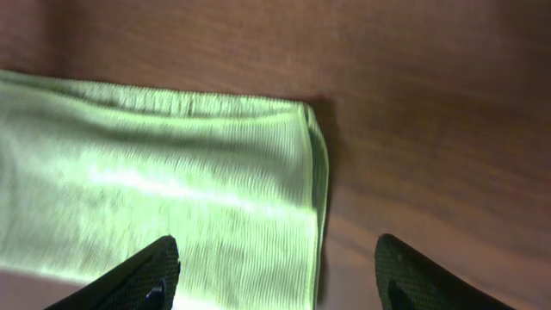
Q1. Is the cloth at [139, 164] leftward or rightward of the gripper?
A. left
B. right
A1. A.

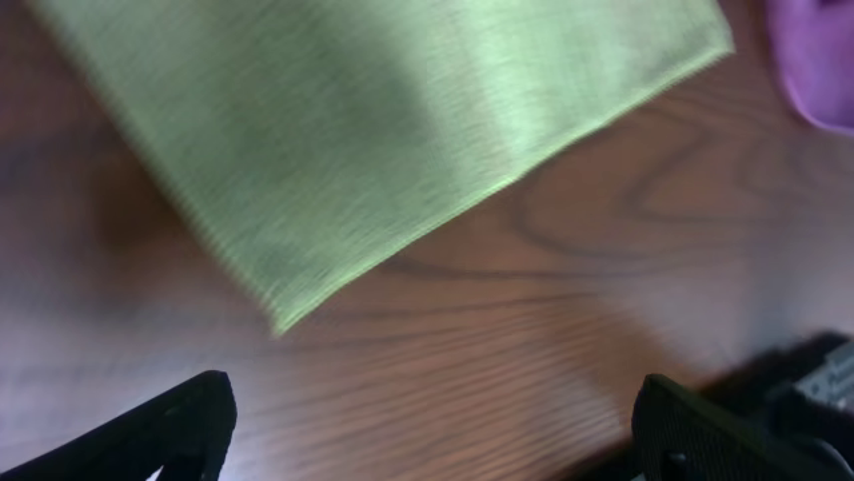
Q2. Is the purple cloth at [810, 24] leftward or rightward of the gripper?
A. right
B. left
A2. A.

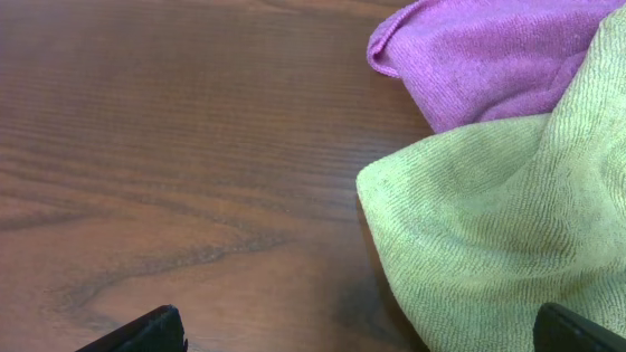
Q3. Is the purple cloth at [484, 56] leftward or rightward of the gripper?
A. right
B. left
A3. A.

